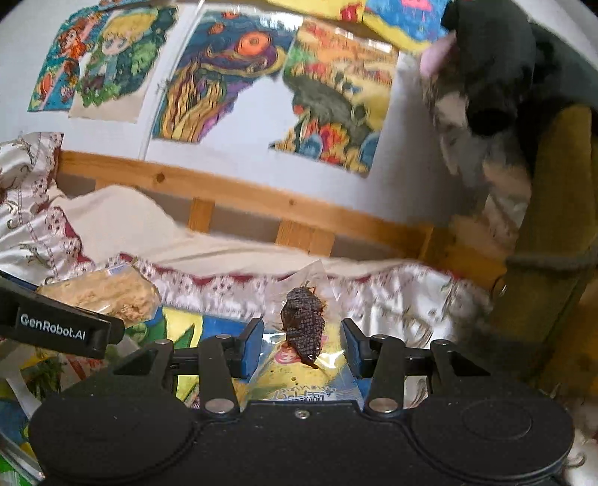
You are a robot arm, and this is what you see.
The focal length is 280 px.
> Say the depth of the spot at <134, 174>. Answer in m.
0.515 metres
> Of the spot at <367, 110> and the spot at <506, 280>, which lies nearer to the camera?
the spot at <506, 280>
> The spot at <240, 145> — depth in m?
0.586 metres
